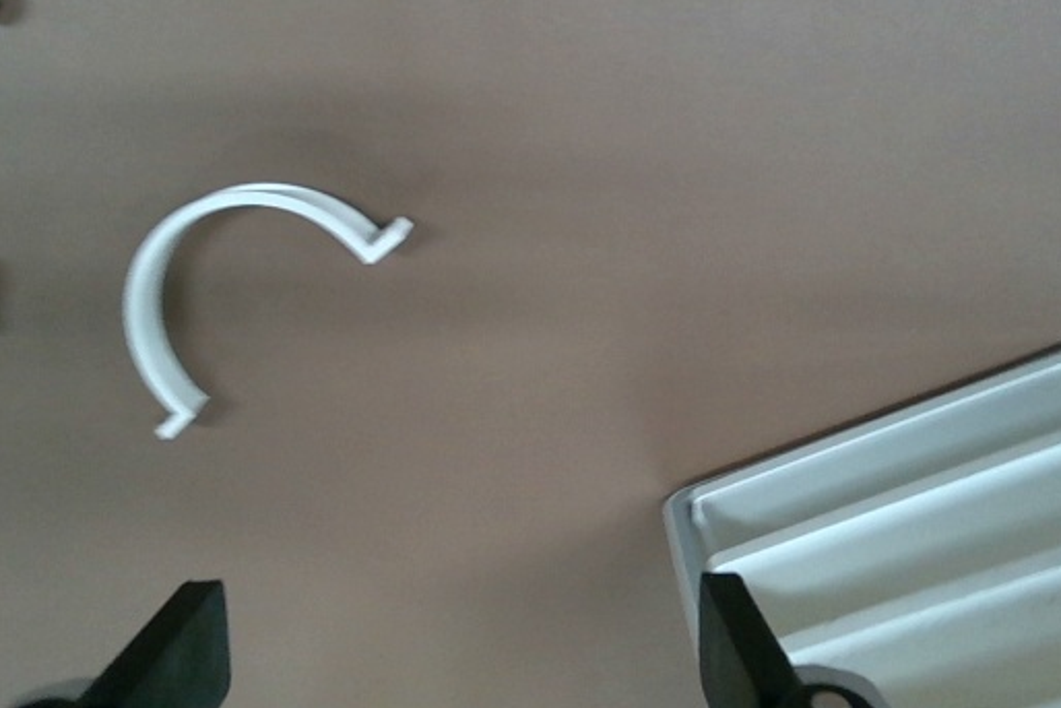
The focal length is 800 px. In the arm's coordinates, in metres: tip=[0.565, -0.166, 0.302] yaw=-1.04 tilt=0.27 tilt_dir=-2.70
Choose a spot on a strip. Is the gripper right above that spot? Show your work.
Strip: at (147, 294)
Going straight down, the gripper lands at: (511, 210)
Offset right in the picture ≈ -0.210 m
Offset up in the picture ≈ -0.041 m
Picture right, in the arm's axes = (cos(yaw), sin(yaw)) = (cos(-1.04), sin(-1.04)) = (0.506, -0.862)
Picture up, in the arm's axes = (-sin(yaw), cos(yaw)) = (0.862, 0.506)
Move = offset right × picture right + offset up × picture up = -0.210 × (0.506, -0.862) + (-0.041) × (0.862, 0.506) = (-0.142, 0.160) m
New position = tip + move = (0.565, -0.166) + (-0.142, 0.160) = (0.423, -0.006) m
Length of the move = √((-0.142)² + 0.160²) = 0.214 m
Lined up (within 0.02 m)? 0.214 ≥ 0.02, so no
